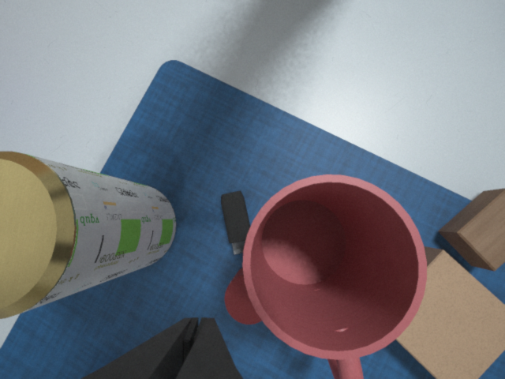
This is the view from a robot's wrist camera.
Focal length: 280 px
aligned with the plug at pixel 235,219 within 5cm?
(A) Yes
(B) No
A
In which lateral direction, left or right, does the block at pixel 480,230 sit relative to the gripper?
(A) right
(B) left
A
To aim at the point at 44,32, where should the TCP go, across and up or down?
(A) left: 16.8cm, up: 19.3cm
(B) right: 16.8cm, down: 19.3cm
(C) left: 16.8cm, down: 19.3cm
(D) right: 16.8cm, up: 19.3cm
A
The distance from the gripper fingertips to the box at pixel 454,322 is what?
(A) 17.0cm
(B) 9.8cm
A
